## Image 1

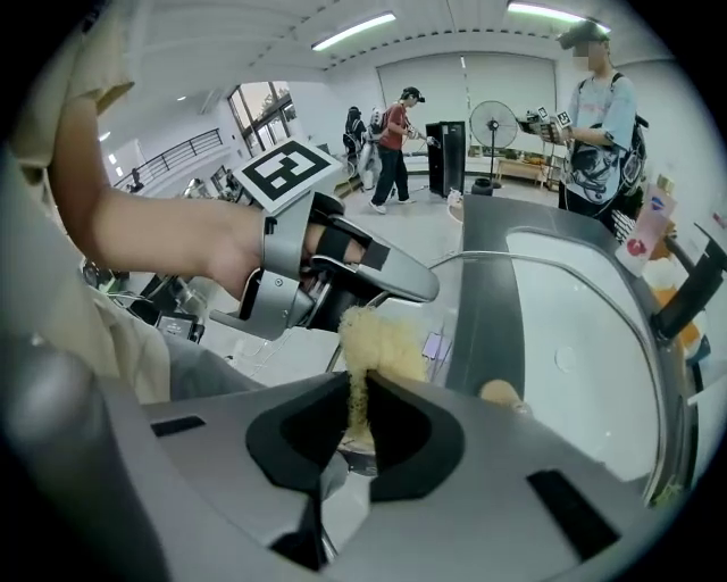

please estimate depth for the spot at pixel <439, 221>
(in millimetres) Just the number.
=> 1888
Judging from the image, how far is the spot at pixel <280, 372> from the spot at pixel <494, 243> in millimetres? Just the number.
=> 1284
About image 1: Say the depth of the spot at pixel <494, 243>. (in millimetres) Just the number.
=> 264
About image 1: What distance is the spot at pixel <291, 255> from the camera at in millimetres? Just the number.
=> 99
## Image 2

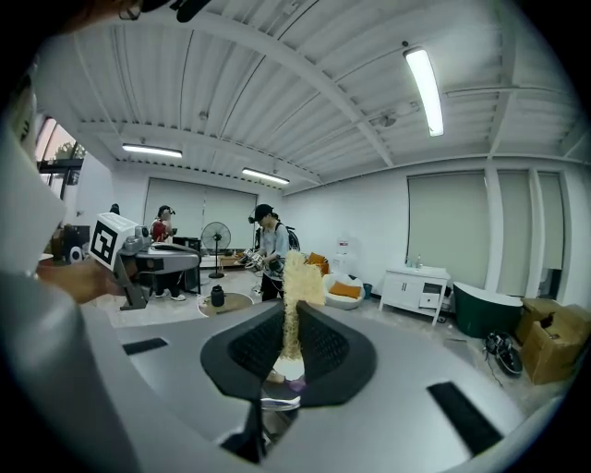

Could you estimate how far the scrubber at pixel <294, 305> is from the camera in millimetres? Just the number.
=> 101
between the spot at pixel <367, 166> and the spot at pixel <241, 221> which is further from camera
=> spot at pixel <241, 221>
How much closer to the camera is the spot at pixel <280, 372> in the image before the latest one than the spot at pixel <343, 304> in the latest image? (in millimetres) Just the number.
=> 1081
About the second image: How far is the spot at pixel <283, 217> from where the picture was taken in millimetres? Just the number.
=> 5112
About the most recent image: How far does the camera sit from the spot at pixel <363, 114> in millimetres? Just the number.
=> 1401
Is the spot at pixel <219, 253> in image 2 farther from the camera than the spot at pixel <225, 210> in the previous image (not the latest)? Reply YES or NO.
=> YES.
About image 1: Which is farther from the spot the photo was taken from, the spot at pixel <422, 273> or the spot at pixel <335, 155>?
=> spot at pixel <335, 155>
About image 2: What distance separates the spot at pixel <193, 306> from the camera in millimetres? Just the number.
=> 1818
